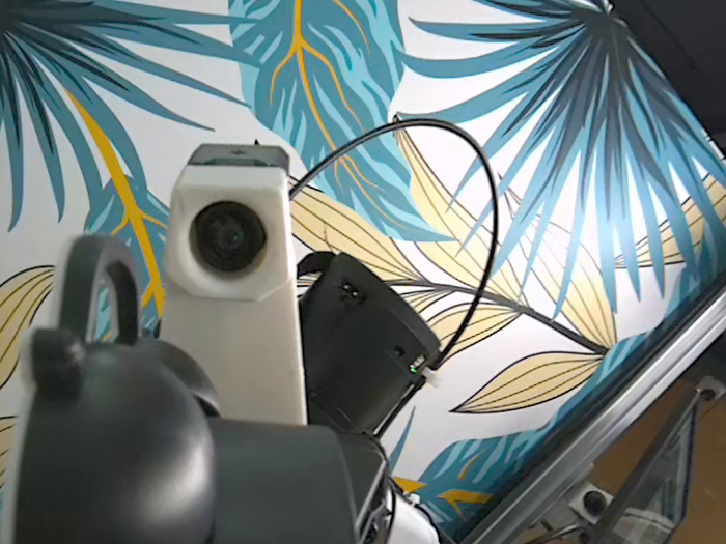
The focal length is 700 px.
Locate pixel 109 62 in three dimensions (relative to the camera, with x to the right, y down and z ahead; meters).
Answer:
(-0.271, -0.209, 0.717)

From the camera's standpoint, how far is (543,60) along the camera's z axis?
84.6cm

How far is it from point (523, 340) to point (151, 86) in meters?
0.490

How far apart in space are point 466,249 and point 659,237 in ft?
0.720

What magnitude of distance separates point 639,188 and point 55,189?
2.105 feet

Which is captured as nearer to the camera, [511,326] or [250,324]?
[250,324]

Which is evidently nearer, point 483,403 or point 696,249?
point 483,403

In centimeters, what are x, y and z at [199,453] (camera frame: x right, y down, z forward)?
(-1.9, 2.0, 7.9)

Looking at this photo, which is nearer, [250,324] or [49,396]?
[49,396]

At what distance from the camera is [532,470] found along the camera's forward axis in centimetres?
86.1

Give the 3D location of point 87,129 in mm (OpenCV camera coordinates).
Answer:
(-295, -145, 711)

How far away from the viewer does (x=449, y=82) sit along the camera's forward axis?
0.818 metres

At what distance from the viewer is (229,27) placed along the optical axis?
75.1cm

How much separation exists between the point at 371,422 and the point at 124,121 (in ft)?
1.778

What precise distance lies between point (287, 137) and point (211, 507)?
2.339 ft

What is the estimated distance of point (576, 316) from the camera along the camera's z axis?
87.5 centimetres

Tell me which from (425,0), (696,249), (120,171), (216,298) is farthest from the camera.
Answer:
(696,249)

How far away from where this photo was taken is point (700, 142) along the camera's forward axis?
0.903m

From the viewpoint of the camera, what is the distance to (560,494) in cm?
85.4

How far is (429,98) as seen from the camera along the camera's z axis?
0.812m

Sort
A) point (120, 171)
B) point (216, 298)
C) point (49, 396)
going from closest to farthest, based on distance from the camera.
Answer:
point (49, 396) < point (216, 298) < point (120, 171)

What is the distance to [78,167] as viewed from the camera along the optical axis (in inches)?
27.93

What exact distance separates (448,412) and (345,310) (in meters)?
0.573
